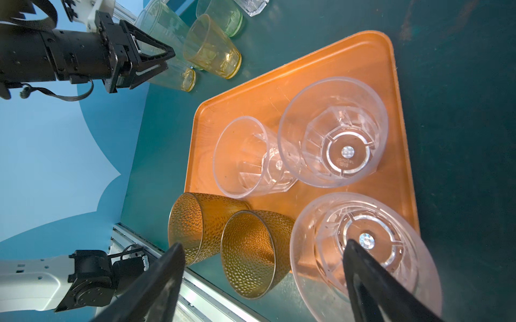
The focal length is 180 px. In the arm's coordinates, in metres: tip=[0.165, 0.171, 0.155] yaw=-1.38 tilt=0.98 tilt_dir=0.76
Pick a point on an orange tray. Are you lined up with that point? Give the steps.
Orange tray: pixel (359, 57)
Where the gripper would land if lowered straight down: (321, 232)
Gap right in the image ≈ 0.051 m
Gap up in the image ≈ 0.191 m
Image right, in the arm's axes = (cos(yaw), sin(yaw)) = (cos(-1.38), sin(-1.38)) = (0.190, -0.982)
Image up, in the arm's axes = (-sin(yaw), cos(yaw)) = (0.982, 0.190)
Move = gap right * image right + gap up * image up = 0.051 * (0.190, -0.982) + 0.191 * (0.982, 0.190) = (0.197, -0.014) m
New position = tip + move = (0.165, 0.171) + (0.197, -0.014) = (0.362, 0.157) m
Distance to move = sqrt(0.197^2 + (-0.014)^2) = 0.197 m
Lined up (within 0.02 m)? 0.197 >= 0.02, so no
